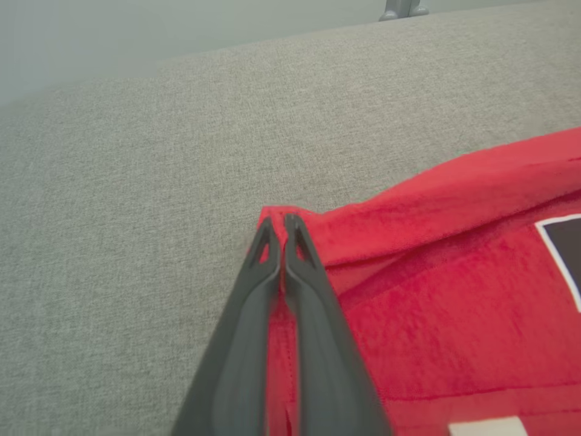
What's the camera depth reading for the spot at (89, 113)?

about 245 millimetres

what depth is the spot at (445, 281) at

about 144 millimetres

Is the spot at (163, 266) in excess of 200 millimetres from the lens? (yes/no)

no

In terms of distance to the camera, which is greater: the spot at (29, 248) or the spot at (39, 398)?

the spot at (29, 248)

